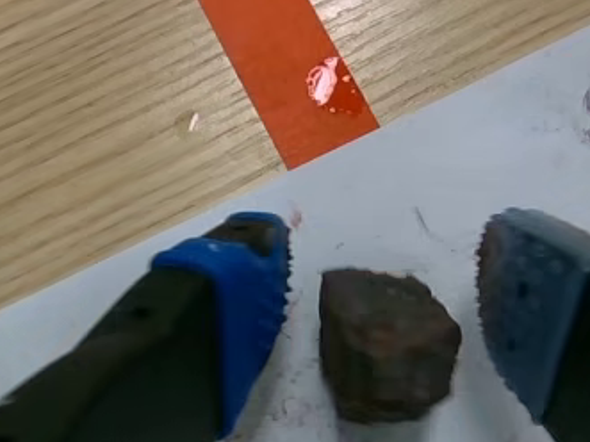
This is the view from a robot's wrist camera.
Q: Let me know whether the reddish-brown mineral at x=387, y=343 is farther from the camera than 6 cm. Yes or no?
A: Yes
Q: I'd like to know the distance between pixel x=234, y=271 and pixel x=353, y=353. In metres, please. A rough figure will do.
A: About 0.03 m apart.
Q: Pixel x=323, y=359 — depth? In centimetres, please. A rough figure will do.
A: Looks like 13 cm.
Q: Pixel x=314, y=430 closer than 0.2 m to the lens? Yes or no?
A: Yes
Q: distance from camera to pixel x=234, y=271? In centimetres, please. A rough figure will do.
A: Maybe 11 cm.
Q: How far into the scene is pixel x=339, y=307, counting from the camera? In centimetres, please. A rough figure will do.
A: The depth is 13 cm.
